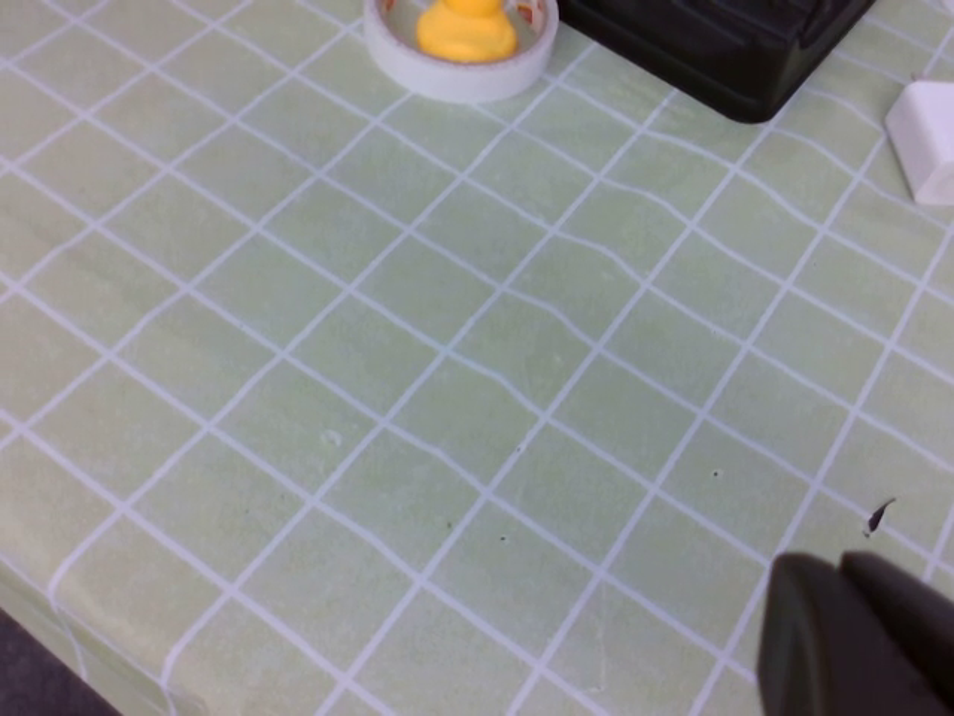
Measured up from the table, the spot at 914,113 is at 2cm.
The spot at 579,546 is 0cm above the table.
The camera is 29cm above the table.
